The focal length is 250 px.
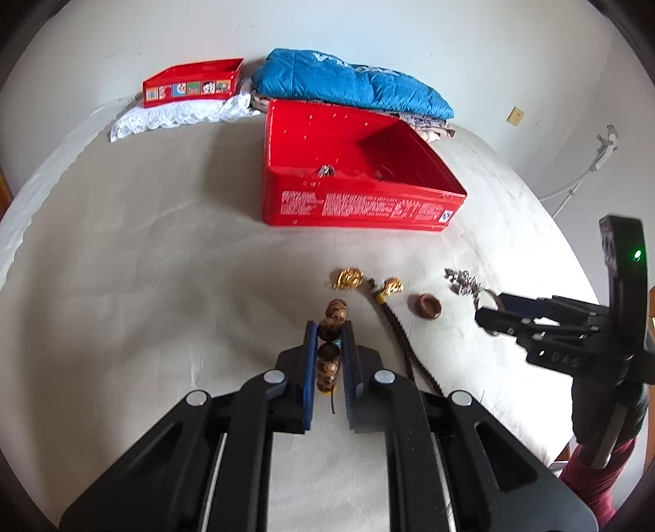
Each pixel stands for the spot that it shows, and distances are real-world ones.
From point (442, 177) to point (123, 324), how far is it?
420 mm

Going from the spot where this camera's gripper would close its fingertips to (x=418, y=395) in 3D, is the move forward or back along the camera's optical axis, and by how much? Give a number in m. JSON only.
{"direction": "back", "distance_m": 0.063}

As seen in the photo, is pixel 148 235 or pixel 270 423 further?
pixel 148 235

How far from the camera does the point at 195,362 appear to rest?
16.6 cm

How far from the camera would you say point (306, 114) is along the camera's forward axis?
0.36 metres

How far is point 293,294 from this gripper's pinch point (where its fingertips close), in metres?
0.10

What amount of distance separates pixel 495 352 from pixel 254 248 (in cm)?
28.7

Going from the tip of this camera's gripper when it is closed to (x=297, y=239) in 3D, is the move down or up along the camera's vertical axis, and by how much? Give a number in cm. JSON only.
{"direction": "up", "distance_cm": 6.6}

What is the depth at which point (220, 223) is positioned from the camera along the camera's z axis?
0.25 metres

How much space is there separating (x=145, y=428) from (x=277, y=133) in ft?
1.45

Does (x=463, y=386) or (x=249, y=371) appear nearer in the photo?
(x=249, y=371)

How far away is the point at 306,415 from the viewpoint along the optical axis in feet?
0.23

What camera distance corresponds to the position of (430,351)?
0.21 m

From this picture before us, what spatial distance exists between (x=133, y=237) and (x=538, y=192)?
6.439 ft

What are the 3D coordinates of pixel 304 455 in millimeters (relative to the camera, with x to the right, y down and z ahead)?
(-18, 135, 145)

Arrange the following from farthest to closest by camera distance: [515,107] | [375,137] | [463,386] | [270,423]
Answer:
[515,107], [375,137], [463,386], [270,423]

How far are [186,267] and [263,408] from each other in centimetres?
19.1

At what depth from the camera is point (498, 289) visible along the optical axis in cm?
28.7

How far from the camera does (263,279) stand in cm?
22.3

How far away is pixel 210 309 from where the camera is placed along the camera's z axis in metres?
0.19

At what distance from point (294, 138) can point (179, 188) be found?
0.721ft

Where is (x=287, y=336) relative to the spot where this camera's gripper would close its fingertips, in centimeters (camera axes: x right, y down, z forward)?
(-3.3, 2.0, 6.7)

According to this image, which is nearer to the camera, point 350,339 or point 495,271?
point 350,339

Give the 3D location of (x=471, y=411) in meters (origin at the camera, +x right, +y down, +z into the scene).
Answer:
(0.043, 0.043, 0.058)

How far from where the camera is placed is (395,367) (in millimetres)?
200

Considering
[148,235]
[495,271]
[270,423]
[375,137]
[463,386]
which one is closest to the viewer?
[270,423]

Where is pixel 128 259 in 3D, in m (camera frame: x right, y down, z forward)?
(-0.205, -0.010, 0.198)
